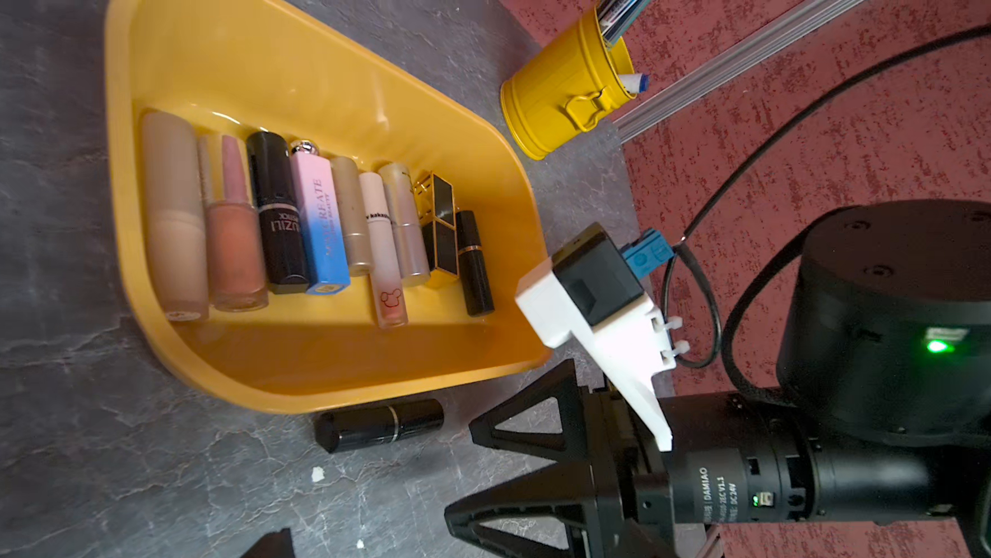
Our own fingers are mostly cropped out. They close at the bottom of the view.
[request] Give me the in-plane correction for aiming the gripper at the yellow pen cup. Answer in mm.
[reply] 105 mm right, 105 mm up.
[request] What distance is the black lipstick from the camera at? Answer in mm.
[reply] 201 mm.
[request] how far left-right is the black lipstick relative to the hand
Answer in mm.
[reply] 41 mm left.
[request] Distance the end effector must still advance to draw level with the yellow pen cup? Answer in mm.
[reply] 389 mm.
